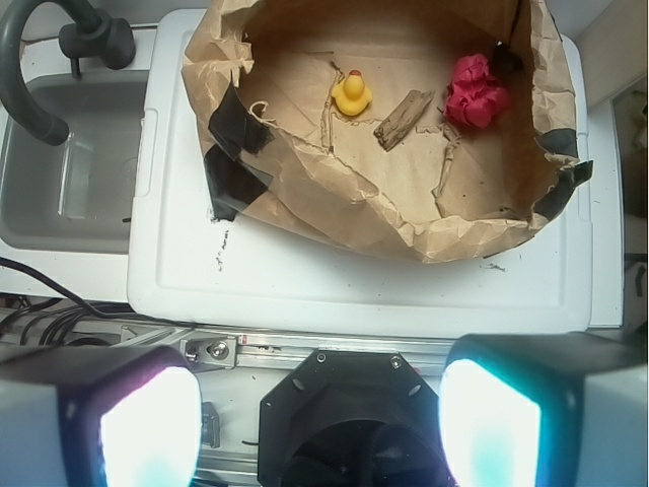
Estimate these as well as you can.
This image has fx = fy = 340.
farther from lens, the spot at pixel [344, 338] or the spot at pixel [371, 191] - the spot at pixel [344, 338]
brown paper basin (x, y) - [335, 194]
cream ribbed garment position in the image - not in frame
the grey tub vs the spot at pixel [409, 204] nearer camera - the spot at pixel [409, 204]
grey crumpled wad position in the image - grey crumpled wad not visible
line length the spot at pixel [409, 143] to the spot at pixel [185, 163] - 8.0 inches
the yellow duck at [352, 93] distance from the spot at pixel [190, 290] - 8.6 inches
